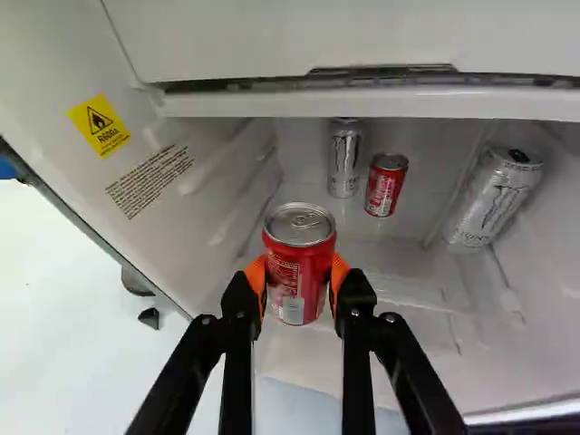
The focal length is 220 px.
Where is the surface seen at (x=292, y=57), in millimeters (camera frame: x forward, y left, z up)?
(127, 4, 100)

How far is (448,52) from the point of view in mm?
111

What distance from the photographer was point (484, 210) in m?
0.269

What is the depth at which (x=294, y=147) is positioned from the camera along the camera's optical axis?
17.89 inches

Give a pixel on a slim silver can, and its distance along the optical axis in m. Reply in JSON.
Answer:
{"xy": [344, 159], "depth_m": 0.376}

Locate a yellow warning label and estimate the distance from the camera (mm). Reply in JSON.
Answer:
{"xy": [101, 125], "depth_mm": 145}

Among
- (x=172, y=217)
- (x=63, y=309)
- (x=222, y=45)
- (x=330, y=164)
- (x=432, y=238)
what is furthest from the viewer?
(x=63, y=309)

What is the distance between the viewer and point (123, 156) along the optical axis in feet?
0.536

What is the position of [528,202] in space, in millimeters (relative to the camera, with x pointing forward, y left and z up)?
(267, -289, 30)

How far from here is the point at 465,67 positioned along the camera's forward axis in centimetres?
11.4

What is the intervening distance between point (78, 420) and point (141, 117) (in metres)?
0.819

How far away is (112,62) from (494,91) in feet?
0.801

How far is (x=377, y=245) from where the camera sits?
0.539m

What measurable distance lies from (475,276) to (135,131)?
45.9 cm

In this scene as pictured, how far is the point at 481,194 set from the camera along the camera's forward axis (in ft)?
0.866

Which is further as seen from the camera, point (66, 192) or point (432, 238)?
point (432, 238)

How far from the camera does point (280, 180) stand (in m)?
0.493

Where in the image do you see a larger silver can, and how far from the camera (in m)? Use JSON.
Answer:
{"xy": [494, 198], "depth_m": 0.255}

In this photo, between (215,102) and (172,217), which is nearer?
(215,102)

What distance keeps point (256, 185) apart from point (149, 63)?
24.3 centimetres
